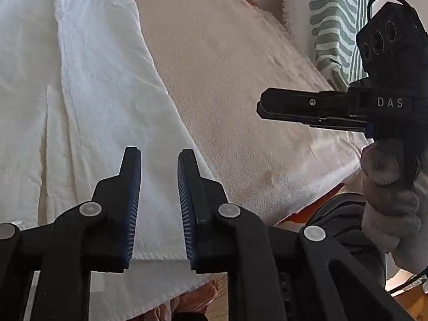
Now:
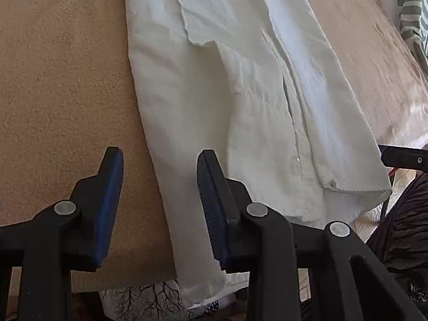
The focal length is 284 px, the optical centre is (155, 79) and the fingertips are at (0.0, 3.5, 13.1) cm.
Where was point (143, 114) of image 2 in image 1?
out of view
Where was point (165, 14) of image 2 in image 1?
out of view
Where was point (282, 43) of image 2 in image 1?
[67, 97]
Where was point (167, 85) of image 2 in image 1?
out of view
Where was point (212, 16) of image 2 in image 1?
out of view
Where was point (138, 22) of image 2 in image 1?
out of view
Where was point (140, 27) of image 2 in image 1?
out of view
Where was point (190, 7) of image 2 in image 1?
out of view
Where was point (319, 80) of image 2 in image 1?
[141, 129]
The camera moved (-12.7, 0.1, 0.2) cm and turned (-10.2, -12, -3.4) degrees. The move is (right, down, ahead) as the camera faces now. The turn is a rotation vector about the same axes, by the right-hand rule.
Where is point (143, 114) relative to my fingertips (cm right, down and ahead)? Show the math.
In image 1: out of view, so can't triangulate
Depth ≈ 15.8 cm
Right of the camera = (x - centre x) × depth / focal length = (143 - 155) × 15.8 / 284 = -0.7 cm
Down from the camera = (y - centre y) × depth / focal length = (114 - 79) × 15.8 / 284 = 1.9 cm
From the fingertips = (right, down, depth) - fingertips = (-0.7, 1.9, 15.8) - (0.0, 3.5, 13.1) = (-0.7, -1.6, 2.7) cm
If I closed now, would that point be between the fingertips? no
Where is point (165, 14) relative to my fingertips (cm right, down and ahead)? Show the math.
In image 1: out of view, so can't triangulate
Depth ≈ 20.2 cm
Right of the camera ≈ 0.7 cm
Down from the camera ≈ -4.8 cm
From the fingertips = (right, down, depth) - fingertips = (0.7, -4.8, 20.2) - (0.0, 3.5, 13.1) = (0.7, -8.3, 7.1) cm
If I closed now, would that point be between the fingertips? no
